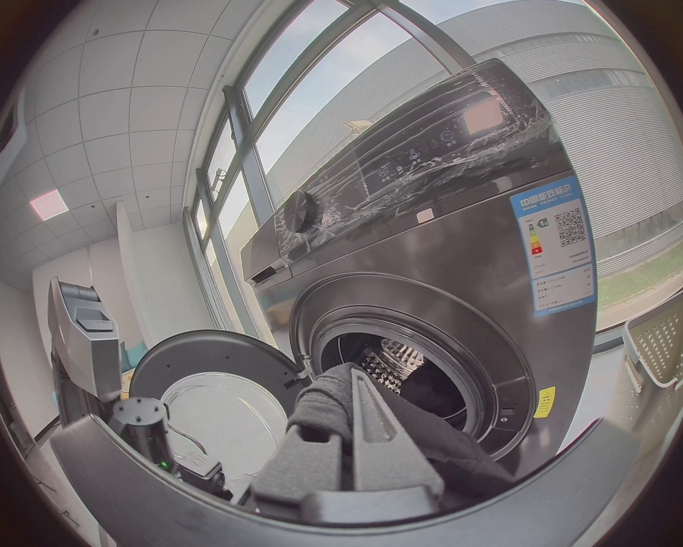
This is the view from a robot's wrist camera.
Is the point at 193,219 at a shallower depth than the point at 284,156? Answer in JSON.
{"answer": false}
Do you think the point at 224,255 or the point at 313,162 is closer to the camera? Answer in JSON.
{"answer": "point at 313,162"}
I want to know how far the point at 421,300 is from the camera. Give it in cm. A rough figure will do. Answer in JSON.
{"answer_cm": 19}
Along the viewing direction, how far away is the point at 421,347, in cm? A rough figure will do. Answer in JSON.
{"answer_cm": 20}
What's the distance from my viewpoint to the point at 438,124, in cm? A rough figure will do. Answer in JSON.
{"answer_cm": 12}
